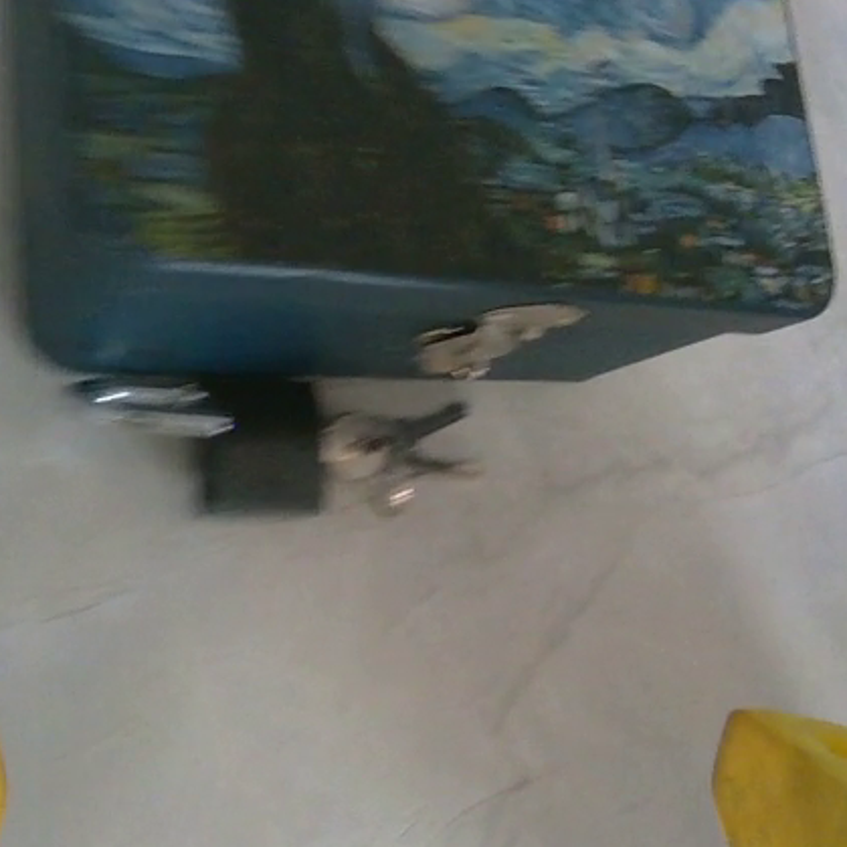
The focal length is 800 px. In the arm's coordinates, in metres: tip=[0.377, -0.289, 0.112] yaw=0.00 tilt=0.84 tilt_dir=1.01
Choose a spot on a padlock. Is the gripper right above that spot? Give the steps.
Padlock: pixel (255, 472)
Going straight down, the gripper lands at: (142, 706)
Offset right in the picture ≈ 0.019 m
Offset up in the picture ≈ 0.049 m
Picture right, in the arm's axes = (cos(yaw), sin(yaw)) = (cos(0.00), sin(0.00)) = (1.000, 0.000)
Picture up, in the arm's axes = (-sin(yaw), cos(yaw)) = (0.000, 1.000)
Move = offset right * picture right + offset up * picture up = 0.019 * (1.000, 0.000) + 0.049 * (0.000, 1.000) = (0.019, 0.049) m
Goal = tip + move = (0.377, -0.289) + (0.019, 0.049) = (0.396, -0.240) m
Length of the move = sqrt(0.019^2 + 0.049^2) = 0.053 m
Lined up (within 0.02 m)? 0.053 >= 0.02, so no
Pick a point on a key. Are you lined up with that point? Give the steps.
Key: pixel (395, 447)
Going straight down, the gripper lands at: (142, 706)
Offset right in the picture ≈ 0.062 m
Offset up in the picture ≈ 0.062 m
Picture right, in the arm's axes = (cos(yaw), sin(yaw)) = (cos(0.00), sin(0.00)) = (1.000, 0.000)
Picture up, in the arm's axes = (-sin(yaw), cos(yaw)) = (0.000, 1.000)
Move = offset right * picture right + offset up * picture up = 0.062 * (1.000, 0.000) + 0.062 * (0.000, 1.000) = (0.062, 0.062) m
Goal = tip + move = (0.377, -0.289) + (0.062, 0.062) = (0.439, -0.227) m
Length of the move = sqrt(0.062^2 + 0.062^2) = 0.088 m
Lined up (within 0.02 m)? 0.088 >= 0.02, so no
